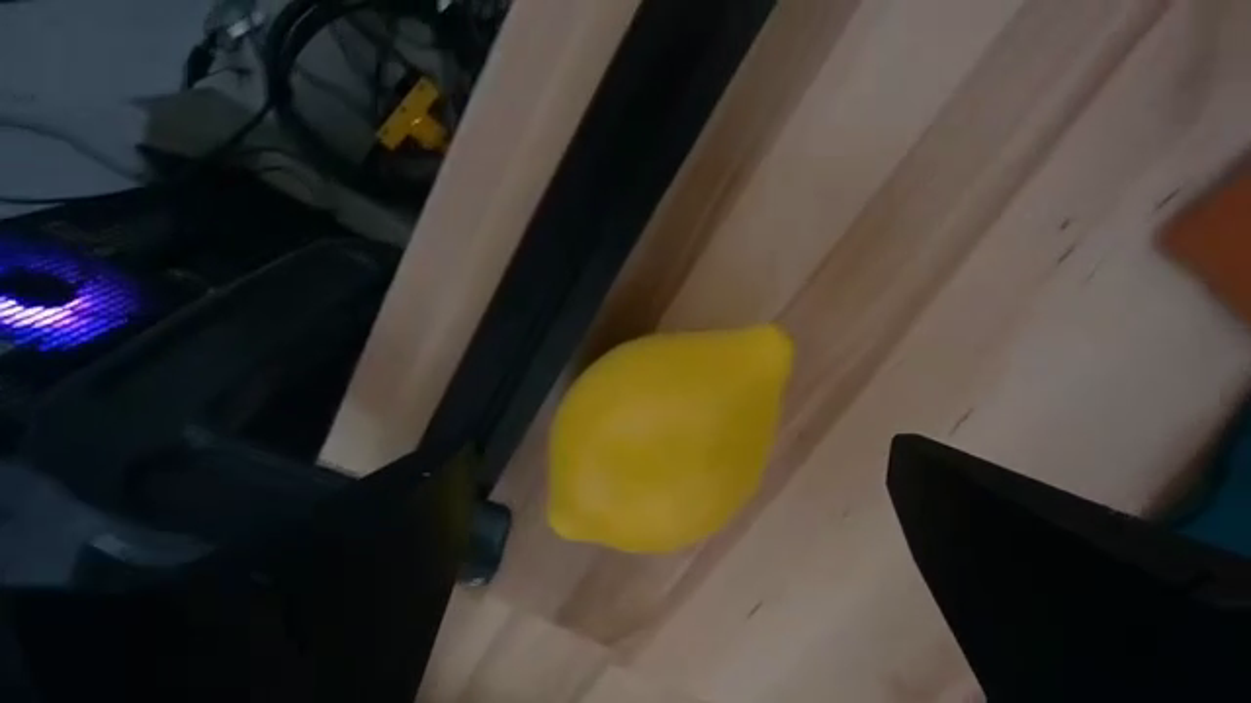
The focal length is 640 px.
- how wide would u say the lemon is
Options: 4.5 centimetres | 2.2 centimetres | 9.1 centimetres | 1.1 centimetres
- 4.5 centimetres
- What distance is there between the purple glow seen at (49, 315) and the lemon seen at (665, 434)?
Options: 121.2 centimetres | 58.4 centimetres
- 58.4 centimetres
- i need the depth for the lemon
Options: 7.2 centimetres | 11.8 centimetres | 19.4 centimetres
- 11.8 centimetres
